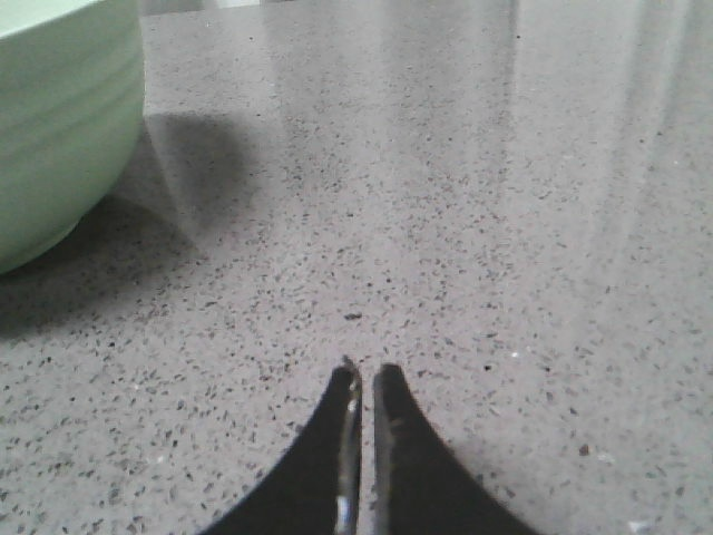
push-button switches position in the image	Push-button switches not visible
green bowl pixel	(61,124)
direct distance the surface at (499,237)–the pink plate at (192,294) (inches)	No pink plate in this image
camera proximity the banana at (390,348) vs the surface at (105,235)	Banana not visible
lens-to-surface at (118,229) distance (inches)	10
